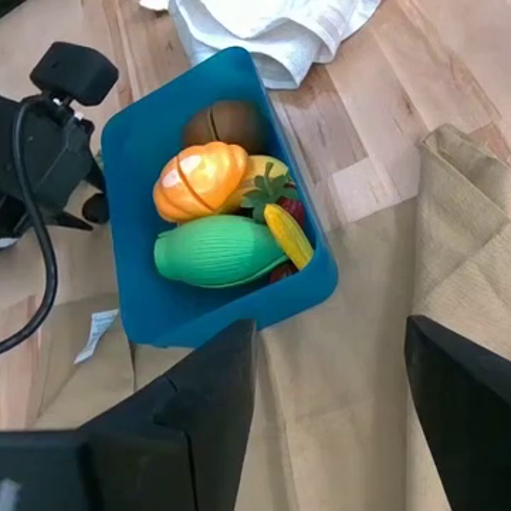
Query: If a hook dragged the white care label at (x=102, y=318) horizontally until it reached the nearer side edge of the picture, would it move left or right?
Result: left
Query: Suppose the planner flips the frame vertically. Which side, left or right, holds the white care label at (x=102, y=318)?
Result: left
